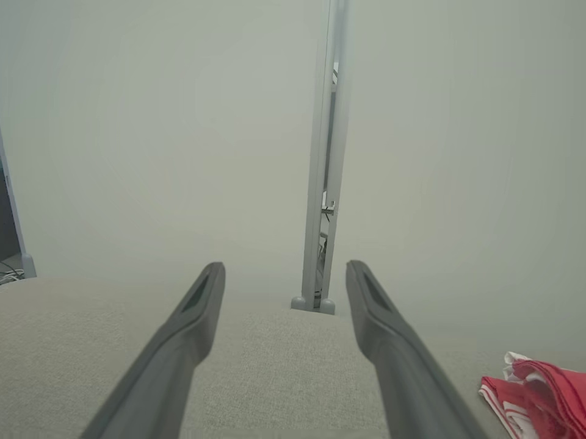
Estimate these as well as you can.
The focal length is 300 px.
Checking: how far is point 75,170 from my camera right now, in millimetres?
873 mm
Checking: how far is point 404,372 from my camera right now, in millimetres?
65 mm
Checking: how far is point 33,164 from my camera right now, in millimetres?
902 mm
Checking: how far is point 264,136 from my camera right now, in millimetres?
738 mm
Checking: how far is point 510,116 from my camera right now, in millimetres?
620 mm
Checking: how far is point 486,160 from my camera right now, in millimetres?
646 mm
